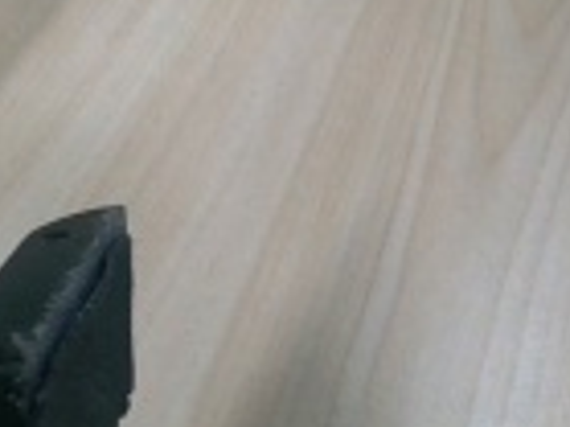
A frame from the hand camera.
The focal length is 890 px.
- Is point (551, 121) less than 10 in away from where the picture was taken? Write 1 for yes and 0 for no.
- 1
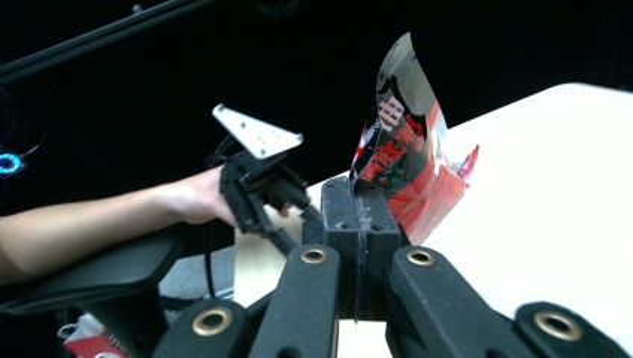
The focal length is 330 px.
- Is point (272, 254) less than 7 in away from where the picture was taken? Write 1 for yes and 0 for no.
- 0
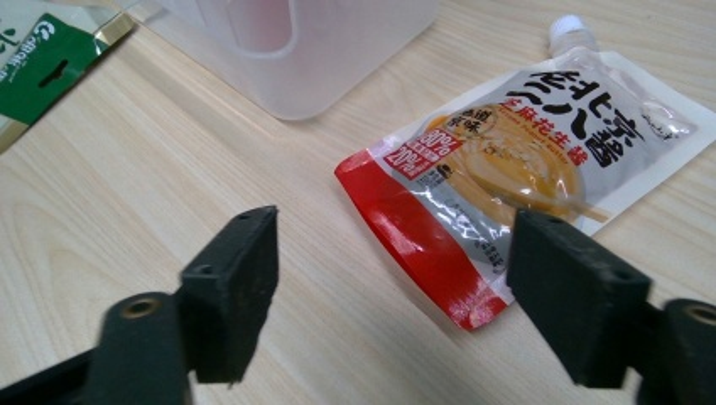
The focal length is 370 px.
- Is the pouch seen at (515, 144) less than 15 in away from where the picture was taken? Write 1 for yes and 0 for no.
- 1
